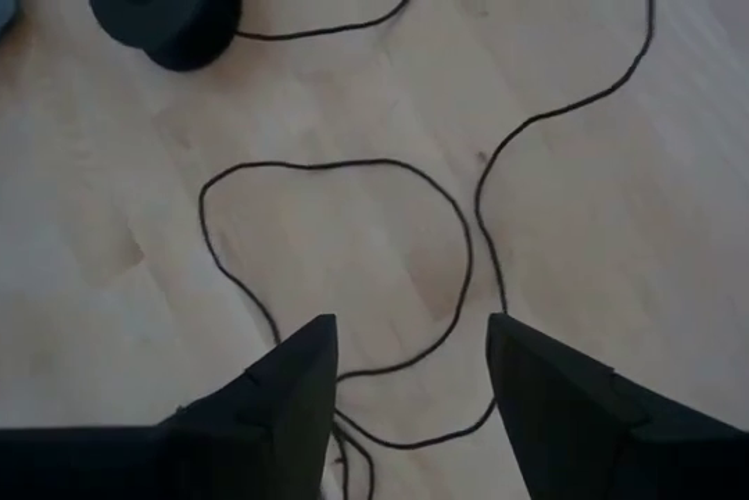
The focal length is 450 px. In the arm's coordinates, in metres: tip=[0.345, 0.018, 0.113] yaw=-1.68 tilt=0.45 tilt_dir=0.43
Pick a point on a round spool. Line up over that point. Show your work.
Round spool: at (183, 29)
Going straight down, the gripper lands at: (447, 295)
Gap right in the image ≈ -0.123 m
Gap up in the image ≈ 0.126 m
Image right, in the arm's axes = (cos(yaw), sin(yaw)) = (cos(-1.68), sin(-1.68)) = (-0.109, -0.994)
Image up, in the arm's axes = (-sin(yaw), cos(yaw)) = (0.994, -0.109)
Move = gap right × image right + gap up × image up = -0.123 × (-0.109, -0.994) + 0.126 × (0.994, -0.109) = (0.139, 0.109) m
Goal = tip + move = (0.345, 0.018) + (0.139, 0.109) = (0.484, 0.127) m
Length of the move = √(0.139² + 0.109²) = 0.177 m
Lined up before moving (within 0.02 m)? 0.177 ≥ 0.02, so no
